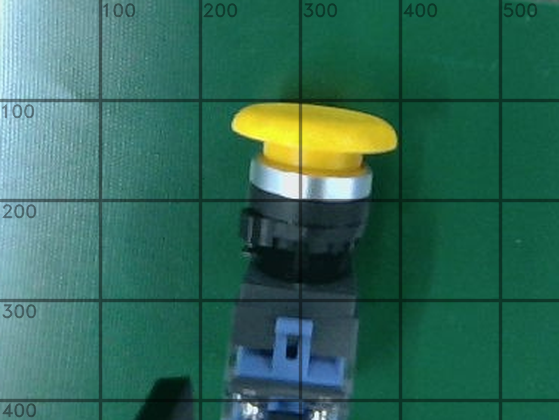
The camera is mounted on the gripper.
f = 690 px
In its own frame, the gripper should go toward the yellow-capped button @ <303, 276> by 2 cm left and 3 cm up.
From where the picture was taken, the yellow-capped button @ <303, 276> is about 16 cm away.
